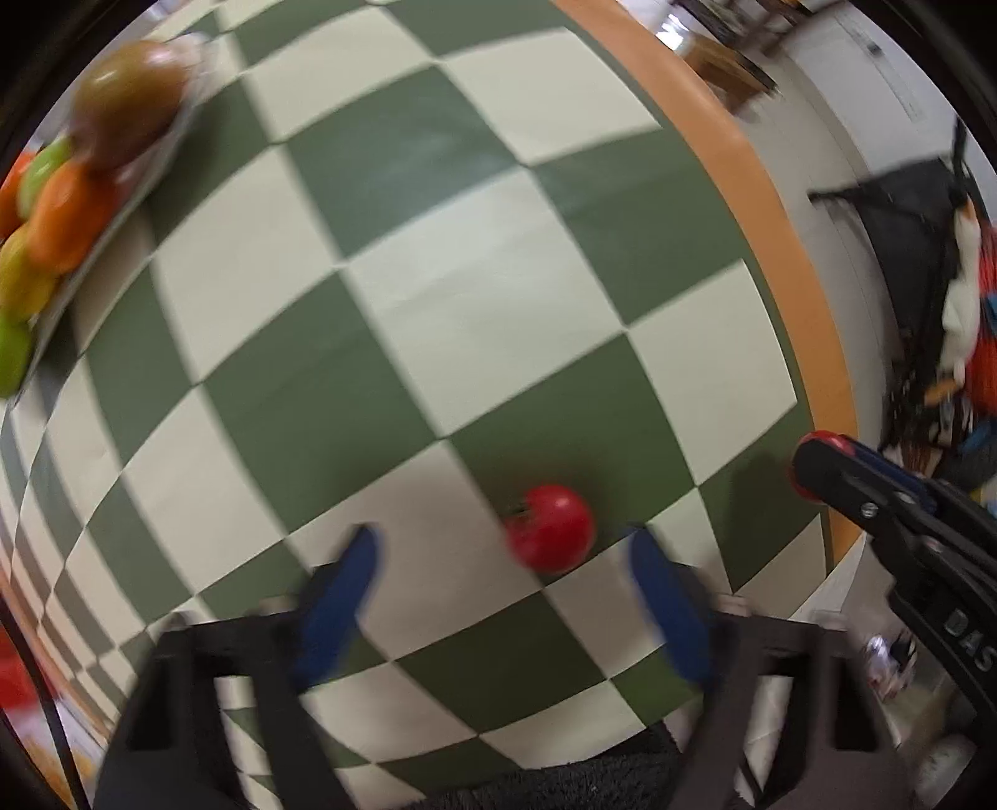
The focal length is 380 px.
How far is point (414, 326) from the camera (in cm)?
13.7
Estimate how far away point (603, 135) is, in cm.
13.1
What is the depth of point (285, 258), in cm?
12.7
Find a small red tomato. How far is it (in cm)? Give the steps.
Pixel: (552, 527)
Opposite edges: (523, 565), (581, 496)
Apparent span = sqrt((581 - 523)^2 + (565 - 496)^2) = 90 px
Physical span ≈ 3.3 cm
Depth = focal length * physical span / apparent span = 380 * 3.3 / 90 = 13.9 cm
